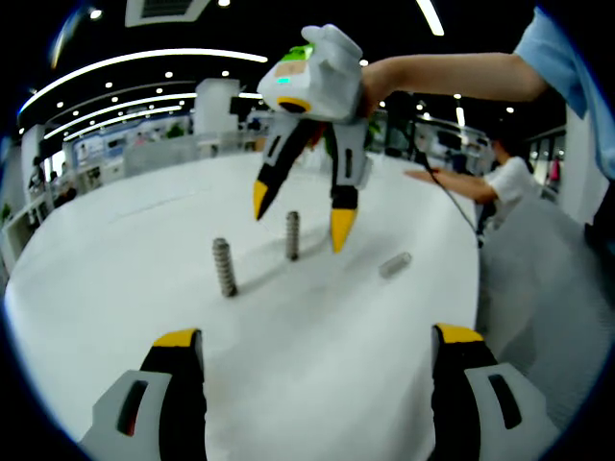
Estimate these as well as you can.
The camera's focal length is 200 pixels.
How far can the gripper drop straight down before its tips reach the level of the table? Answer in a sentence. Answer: The tips are 3.4cm up.
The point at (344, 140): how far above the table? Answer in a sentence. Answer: Its height is 13.6cm.
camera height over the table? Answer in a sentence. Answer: The camera is at 14.1cm.
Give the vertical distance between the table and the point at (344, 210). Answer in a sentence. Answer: It's 7.2cm up.
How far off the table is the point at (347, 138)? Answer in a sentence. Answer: Its height is 13.8cm.
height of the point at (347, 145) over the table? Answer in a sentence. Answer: Its height is 13.2cm.
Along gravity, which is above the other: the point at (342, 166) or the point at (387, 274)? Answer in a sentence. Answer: The point at (342, 166) is higher.
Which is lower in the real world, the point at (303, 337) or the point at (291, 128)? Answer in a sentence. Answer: It's the point at (303, 337).
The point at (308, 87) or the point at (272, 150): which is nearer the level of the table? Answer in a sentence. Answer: The point at (272, 150) is lower.
